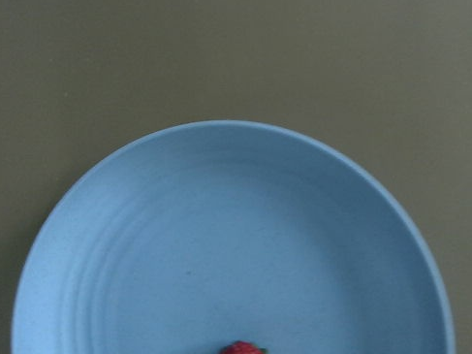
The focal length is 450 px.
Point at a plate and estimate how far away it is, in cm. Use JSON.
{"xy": [216, 233], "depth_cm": 24.4}
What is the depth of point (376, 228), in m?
0.225
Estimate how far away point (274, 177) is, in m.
0.238
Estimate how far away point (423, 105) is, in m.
0.236
